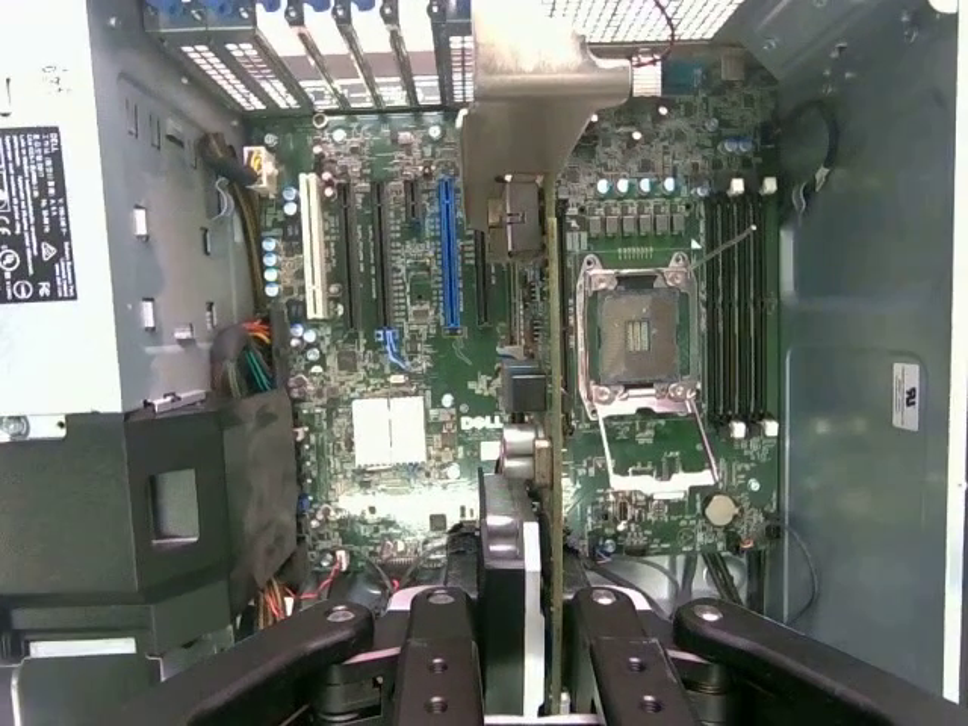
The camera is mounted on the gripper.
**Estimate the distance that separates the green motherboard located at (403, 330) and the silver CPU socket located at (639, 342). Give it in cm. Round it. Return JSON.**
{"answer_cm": 15}

